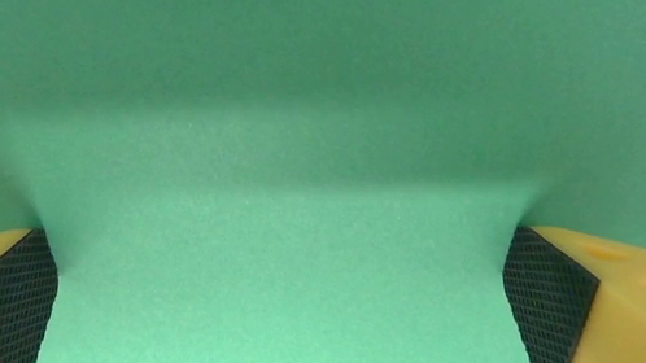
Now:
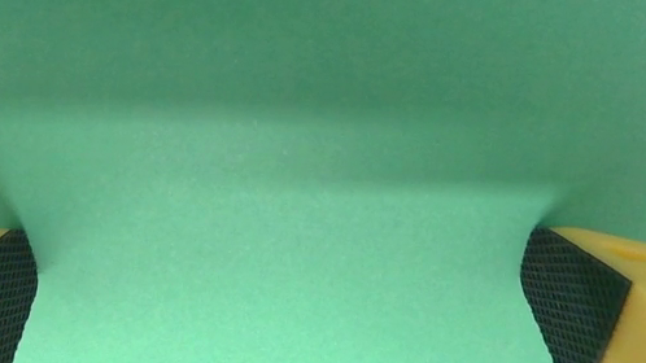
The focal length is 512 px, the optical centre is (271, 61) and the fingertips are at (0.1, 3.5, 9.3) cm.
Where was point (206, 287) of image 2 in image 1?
[213, 297]
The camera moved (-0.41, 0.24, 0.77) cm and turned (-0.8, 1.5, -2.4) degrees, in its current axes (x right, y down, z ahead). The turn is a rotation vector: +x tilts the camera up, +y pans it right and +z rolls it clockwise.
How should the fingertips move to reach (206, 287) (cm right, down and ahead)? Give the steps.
In image 1: (213, 297)
Lens distortion: small
Without the rotation = (213, 297) rotated by (0.8, -1.5, 2.4) degrees = (190, 286)
Disparity in x = 190 - 206 = -16 px
Pixels from centre = 190 - 271 = -81 px
Depth = (focal length · move right - pixels from centre · move ahead) / disparity = (512 · (-0.41) - (-81) · 0.77) / (-16) = (-209.92 - (-62.37)) / (-16) = -147.55 / (-16) = 9.2 cm
Right of the camera = (x - centre x) · depth / focal length = (206 - 271) · 9.2 / 512 = -1.2 cm
Down from the camera = (y - centre y) · depth / focal length = (287 - 61) · 9.2 / 512 = 4.1 cm
From the fingertips = (right, down, depth) - fingertips = (-1.2, 4.1, 9.2) - (0.1, 3.5, 9.3) = (-1.3, 0.6, -0.1) cm
Between the fingers? yes
